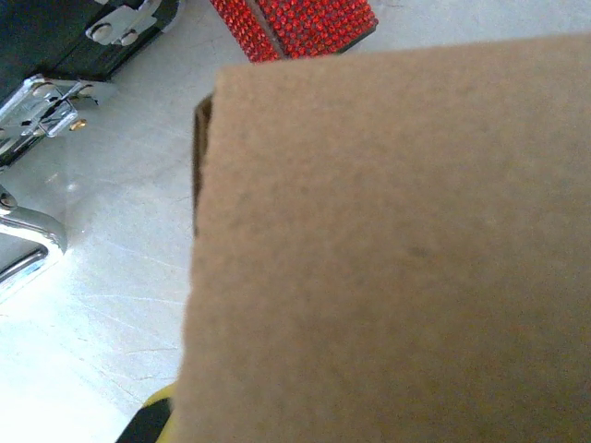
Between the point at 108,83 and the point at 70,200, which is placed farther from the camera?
the point at 70,200

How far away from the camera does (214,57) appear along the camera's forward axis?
13.3 cm

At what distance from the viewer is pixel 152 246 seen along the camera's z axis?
0.526ft

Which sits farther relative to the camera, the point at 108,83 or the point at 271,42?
the point at 108,83

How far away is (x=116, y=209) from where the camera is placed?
0.510 ft

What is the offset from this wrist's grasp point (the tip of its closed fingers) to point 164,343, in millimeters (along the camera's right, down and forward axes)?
(-62, 24, 85)

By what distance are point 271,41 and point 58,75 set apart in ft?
0.191

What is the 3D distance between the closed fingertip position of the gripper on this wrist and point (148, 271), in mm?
98

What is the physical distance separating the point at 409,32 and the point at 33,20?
0.369 ft

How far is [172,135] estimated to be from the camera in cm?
14.4

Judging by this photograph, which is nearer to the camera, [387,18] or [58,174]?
[387,18]

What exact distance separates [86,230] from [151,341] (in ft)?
0.203

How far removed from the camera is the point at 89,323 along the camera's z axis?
0.577 ft

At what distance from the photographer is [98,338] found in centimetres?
17.9

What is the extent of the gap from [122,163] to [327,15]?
10.0cm

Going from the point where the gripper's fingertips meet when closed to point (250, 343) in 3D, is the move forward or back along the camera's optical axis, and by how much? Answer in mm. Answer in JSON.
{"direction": "back", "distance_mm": 51}

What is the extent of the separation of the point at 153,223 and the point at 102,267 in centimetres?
3.4

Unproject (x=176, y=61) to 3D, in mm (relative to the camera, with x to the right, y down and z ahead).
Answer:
(-42, -60, 135)

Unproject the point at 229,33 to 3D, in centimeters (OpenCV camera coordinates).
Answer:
(-2.2, -6.9, 13.1)

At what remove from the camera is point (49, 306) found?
0.570 feet

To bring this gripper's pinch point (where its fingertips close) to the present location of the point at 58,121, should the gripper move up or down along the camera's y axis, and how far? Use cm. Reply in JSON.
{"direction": "up", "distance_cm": 6.6}

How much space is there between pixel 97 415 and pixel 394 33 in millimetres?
234

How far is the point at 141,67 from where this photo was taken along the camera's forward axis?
0.136 meters

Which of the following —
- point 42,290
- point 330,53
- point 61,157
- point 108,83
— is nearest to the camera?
point 330,53

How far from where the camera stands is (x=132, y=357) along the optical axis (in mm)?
181

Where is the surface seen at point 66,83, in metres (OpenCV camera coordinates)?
(-0.062, -0.039, 0.100)

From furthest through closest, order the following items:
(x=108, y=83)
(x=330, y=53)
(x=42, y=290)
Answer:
(x=42, y=290) → (x=108, y=83) → (x=330, y=53)
